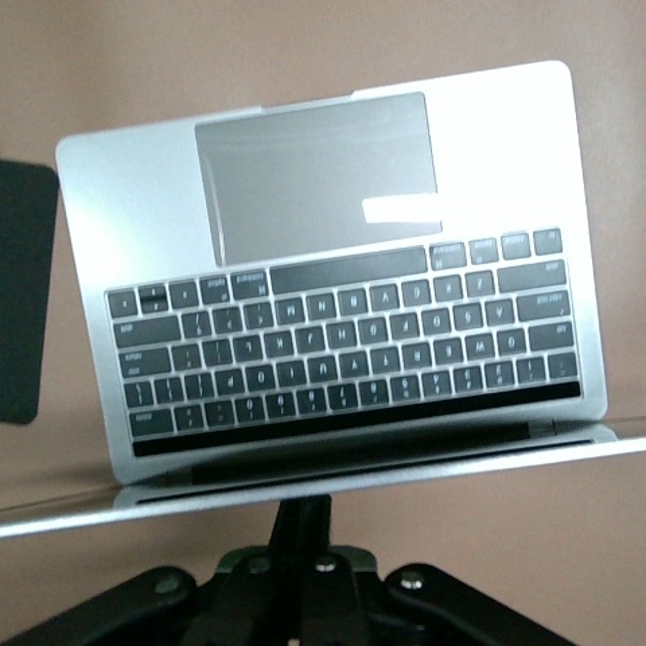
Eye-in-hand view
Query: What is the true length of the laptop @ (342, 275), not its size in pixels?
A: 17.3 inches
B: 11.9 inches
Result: B
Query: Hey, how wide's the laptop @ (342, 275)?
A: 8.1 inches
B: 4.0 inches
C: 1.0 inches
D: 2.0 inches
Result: A
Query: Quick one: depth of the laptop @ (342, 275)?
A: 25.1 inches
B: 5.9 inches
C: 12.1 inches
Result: C
